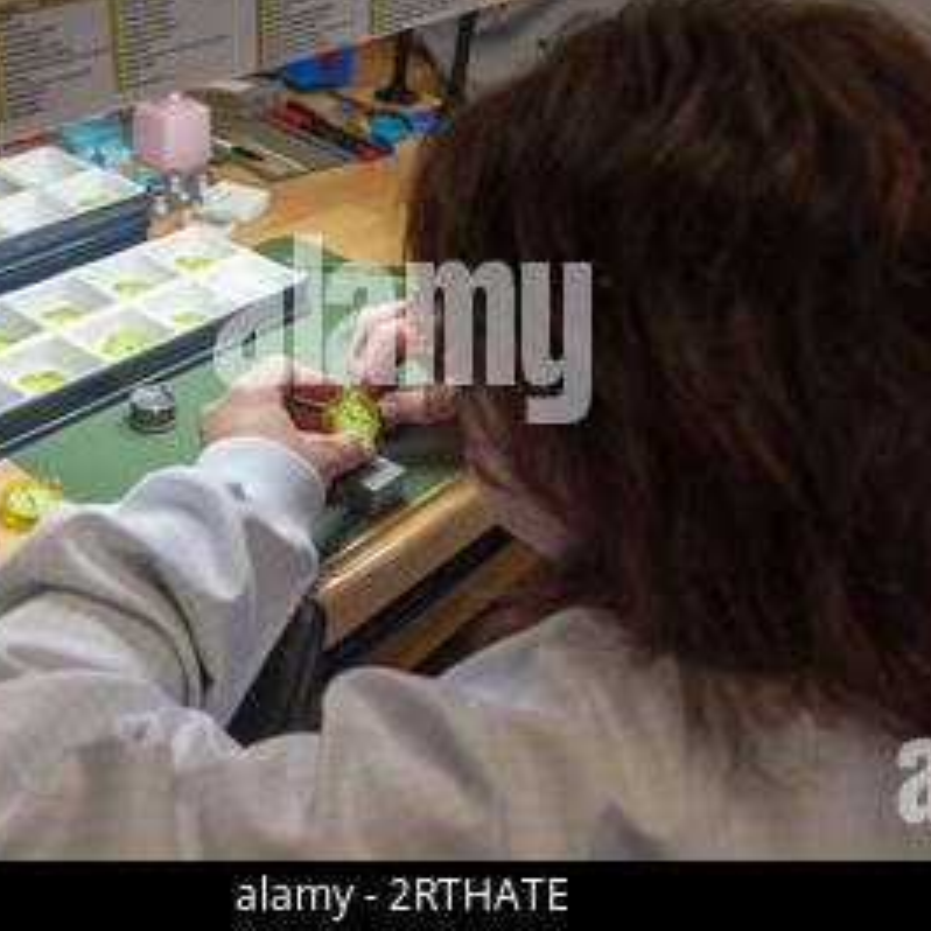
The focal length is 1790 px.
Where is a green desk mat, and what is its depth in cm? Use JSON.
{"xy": [138, 456], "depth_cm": 92.5}
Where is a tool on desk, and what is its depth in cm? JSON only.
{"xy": [327, 134], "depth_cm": 129.6}
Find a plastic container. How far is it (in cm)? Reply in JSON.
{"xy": [64, 348], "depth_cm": 97.5}
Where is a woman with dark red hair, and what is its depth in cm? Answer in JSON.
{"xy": [677, 519], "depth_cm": 66.3}
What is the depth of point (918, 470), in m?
0.653
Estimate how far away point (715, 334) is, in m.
0.640
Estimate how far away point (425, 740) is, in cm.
66.9
